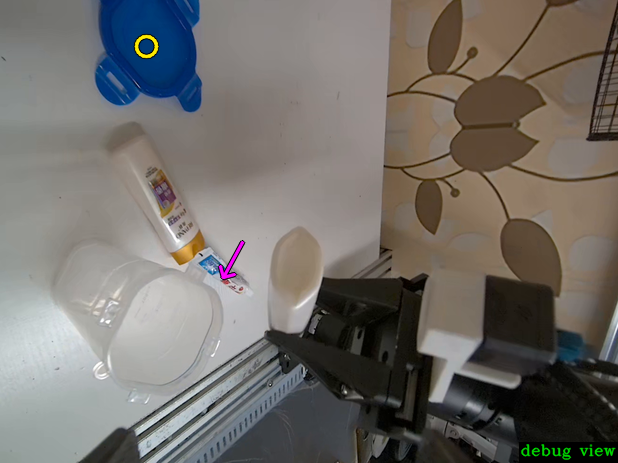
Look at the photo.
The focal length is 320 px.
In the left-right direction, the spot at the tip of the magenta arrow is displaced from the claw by three inches to the left.
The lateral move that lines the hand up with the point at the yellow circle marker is five inches to the left.
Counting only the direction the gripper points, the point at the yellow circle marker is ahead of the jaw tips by eleven inches.
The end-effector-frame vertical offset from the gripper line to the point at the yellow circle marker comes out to five inches up.
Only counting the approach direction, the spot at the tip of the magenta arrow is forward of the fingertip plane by eleven inches.
